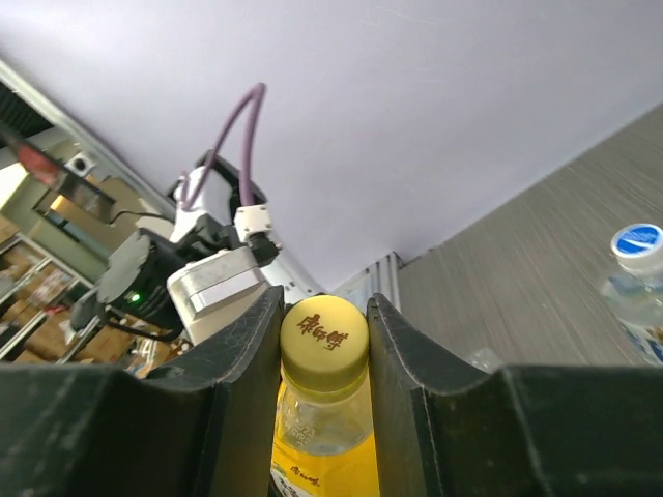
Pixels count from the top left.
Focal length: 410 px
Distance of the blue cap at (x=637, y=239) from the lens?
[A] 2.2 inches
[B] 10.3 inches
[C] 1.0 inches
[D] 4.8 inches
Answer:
B
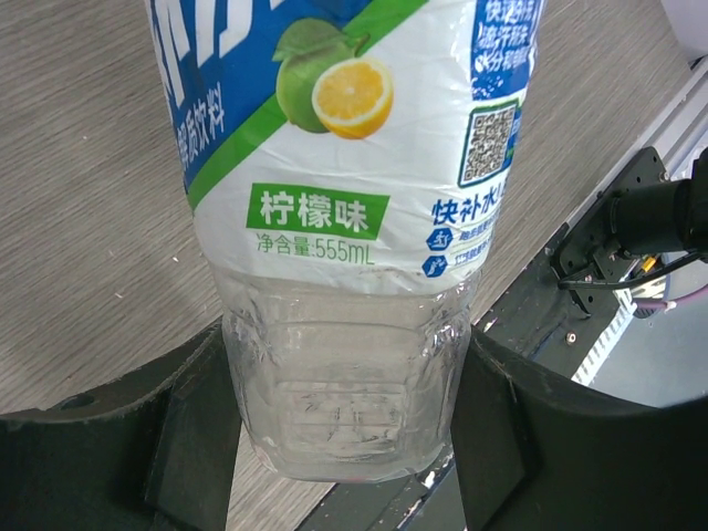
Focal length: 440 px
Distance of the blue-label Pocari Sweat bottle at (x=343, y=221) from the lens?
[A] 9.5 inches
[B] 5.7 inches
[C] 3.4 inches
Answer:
C
